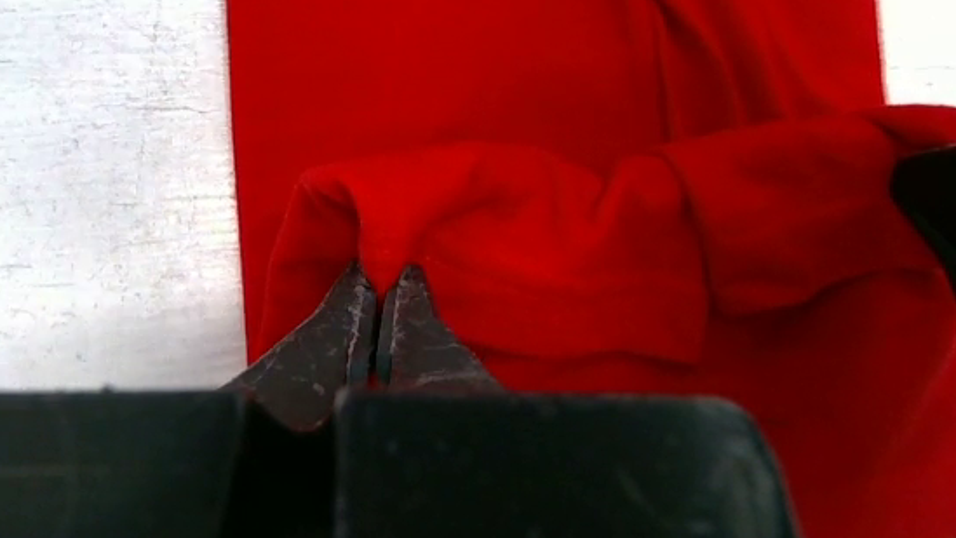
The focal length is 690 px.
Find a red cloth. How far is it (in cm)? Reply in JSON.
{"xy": [556, 42], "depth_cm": 20.9}
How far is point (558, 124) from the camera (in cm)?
20.7
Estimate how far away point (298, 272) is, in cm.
16.2
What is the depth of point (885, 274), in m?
0.197
